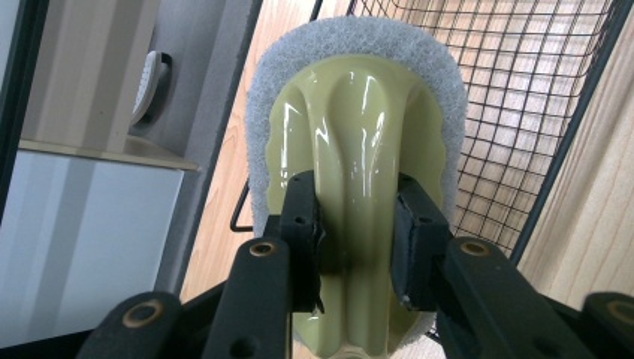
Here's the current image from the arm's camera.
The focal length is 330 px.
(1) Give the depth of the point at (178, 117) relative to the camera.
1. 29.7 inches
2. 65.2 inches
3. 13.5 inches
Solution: 2. 65.2 inches
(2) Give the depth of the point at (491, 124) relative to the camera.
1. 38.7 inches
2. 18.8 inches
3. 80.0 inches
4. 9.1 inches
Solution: 4. 9.1 inches
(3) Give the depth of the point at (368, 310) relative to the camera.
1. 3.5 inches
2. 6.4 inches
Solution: 1. 3.5 inches
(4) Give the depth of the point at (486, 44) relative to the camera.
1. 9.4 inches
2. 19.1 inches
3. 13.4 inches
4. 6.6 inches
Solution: 1. 9.4 inches
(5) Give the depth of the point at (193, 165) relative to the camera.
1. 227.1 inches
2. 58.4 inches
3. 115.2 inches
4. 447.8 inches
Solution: 2. 58.4 inches
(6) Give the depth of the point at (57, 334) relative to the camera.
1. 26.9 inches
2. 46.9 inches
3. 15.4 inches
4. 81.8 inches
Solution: 2. 46.9 inches
